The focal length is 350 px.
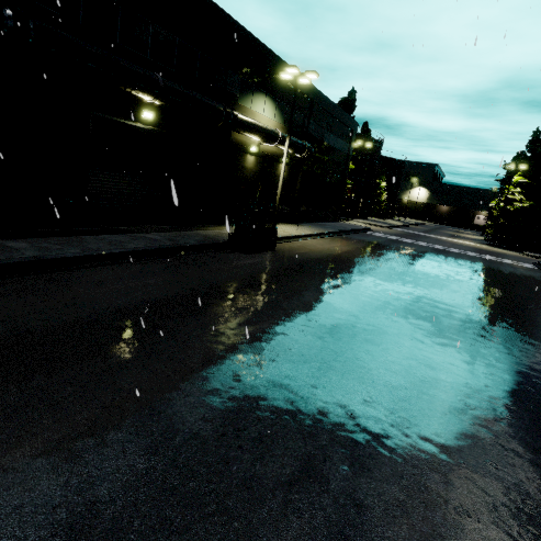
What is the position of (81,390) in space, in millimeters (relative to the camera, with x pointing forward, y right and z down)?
(4872, -2557, 1604)

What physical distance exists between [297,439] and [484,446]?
2.75 m

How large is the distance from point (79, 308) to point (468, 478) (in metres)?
7.20

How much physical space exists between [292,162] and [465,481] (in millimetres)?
25749

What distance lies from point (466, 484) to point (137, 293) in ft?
24.2

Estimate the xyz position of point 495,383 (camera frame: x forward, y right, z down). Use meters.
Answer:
(7.08, 4.47, 2.22)

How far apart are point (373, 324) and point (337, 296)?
82.5 inches

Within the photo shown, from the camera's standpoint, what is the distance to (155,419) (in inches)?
179

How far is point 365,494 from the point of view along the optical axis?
396 cm

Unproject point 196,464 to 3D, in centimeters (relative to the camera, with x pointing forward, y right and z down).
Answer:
(398, -81, 212)

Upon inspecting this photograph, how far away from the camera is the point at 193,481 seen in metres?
3.77

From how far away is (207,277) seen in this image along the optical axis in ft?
36.1

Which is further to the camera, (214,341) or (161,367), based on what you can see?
(214,341)

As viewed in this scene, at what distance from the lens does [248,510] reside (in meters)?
3.55

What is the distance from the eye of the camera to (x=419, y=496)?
405 centimetres

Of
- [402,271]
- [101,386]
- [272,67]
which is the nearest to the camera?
[101,386]

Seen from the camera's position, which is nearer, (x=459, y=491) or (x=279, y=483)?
(x=279, y=483)

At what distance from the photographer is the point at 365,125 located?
63.2 metres

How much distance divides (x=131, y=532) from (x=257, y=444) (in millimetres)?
1628

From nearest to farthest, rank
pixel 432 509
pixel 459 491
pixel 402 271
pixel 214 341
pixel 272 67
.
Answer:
pixel 432 509 < pixel 459 491 < pixel 214 341 < pixel 402 271 < pixel 272 67

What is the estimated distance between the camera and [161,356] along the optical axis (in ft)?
19.9

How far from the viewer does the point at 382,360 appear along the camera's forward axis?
726 cm
